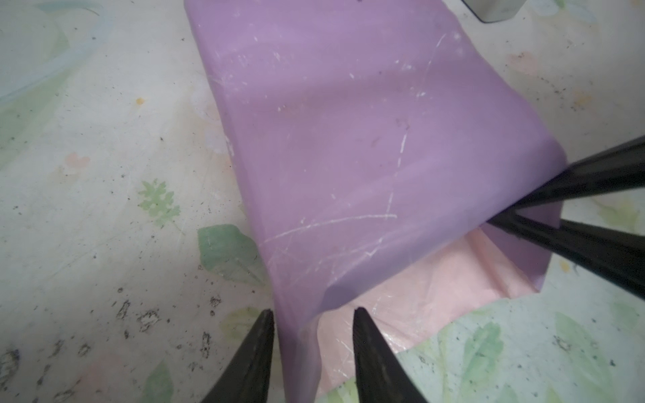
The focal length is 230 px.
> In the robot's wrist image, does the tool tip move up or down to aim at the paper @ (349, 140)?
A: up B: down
A: up
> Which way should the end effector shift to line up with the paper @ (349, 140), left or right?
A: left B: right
B: right
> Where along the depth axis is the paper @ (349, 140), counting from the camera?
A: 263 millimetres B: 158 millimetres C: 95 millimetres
C: 95 millimetres
